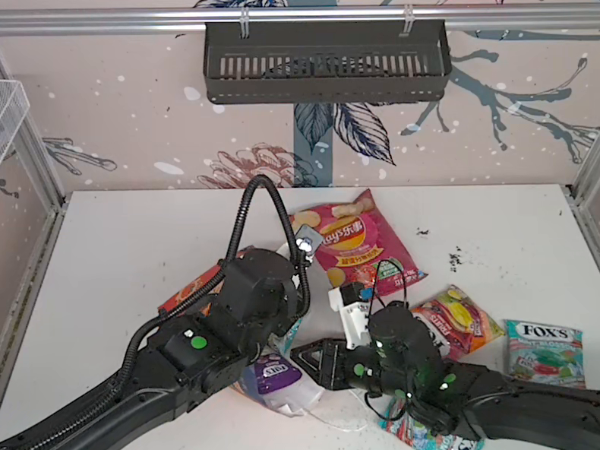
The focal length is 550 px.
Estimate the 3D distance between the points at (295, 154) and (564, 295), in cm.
61.5
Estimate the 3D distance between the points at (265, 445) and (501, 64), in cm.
80.4
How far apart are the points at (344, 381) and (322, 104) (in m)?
0.592
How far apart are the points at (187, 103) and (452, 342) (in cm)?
67.7
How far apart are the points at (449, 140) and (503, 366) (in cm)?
48.7
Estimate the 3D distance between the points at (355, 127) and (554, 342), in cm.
56.3
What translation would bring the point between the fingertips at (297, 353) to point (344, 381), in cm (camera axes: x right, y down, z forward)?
6.3, 2.2, -7.9
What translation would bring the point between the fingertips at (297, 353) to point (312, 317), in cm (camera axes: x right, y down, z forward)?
2.7, -4.1, 10.1
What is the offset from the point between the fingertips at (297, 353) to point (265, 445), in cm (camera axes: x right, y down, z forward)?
-5.0, 15.7, 5.6
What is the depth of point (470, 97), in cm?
109.1
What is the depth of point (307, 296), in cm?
69.2
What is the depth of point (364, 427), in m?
0.897
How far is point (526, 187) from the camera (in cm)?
124.4
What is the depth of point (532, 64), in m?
1.041
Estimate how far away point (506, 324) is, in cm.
100.1
